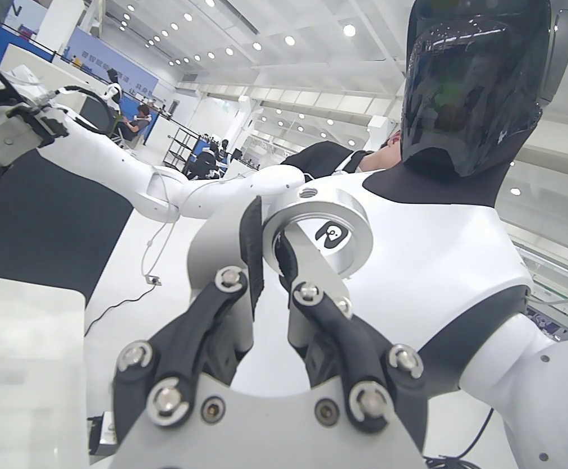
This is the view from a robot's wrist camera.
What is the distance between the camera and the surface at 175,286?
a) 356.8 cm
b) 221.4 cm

b

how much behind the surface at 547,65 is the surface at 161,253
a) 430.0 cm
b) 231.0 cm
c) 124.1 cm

b

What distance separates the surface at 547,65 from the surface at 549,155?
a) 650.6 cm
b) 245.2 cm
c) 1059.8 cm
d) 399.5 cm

a

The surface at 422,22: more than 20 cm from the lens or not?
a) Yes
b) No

a

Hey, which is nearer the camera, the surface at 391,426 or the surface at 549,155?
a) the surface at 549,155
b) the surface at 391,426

b

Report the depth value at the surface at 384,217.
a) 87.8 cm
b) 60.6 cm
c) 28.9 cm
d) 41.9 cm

c

